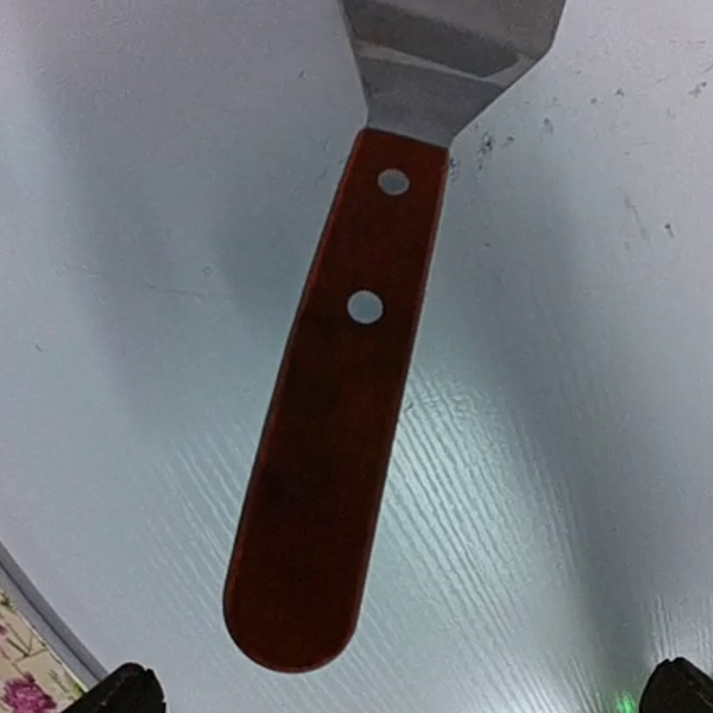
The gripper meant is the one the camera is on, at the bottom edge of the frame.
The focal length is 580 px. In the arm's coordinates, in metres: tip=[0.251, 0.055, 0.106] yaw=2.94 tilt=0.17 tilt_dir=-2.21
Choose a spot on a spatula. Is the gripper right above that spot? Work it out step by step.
Spatula: at (438, 59)
Spot straight below the gripper: (391, 460)
Offset right in the image ~ 0.016 m
Offset up in the image ~ 0.132 m
Image right, in the arm's axes = (cos(yaw), sin(yaw)) = (cos(2.94), sin(2.94)) = (-0.980, 0.200)
Image up, in the arm's axes = (-sin(yaw), cos(yaw)) = (-0.200, -0.980)
Move = offset right * image right + offset up * image up = 0.016 * (-0.980, 0.200) + 0.132 * (-0.200, -0.980) = (-0.042, -0.126) m
Goal = tip + move = (0.251, 0.055) + (-0.042, -0.126) = (0.209, -0.071) m
Distance to move = sqrt((-0.042)**2 + (-0.126)**2) = 0.133 m
Lined up (within 0.02 m)? 0.133 >= 0.02, so no
